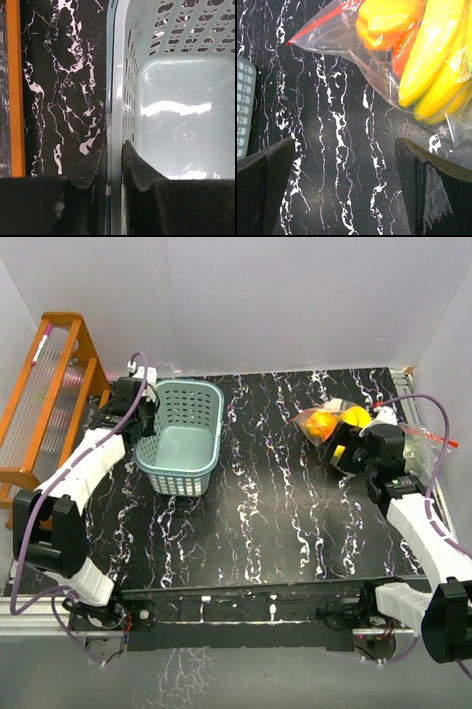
Tell me the sideways distance I'd have to cover to line up with the basket near [200, 30]. Use a full sentence.
The TCP must translate sideways to align with the basket near [200, 30], by 91 mm to the right.
how much further forward from fingertips to the basket near [200, 30]
Use a full sentence.
The forward distance from the fingertips along the tool axis to the basket near [200, 30] is 128 mm.
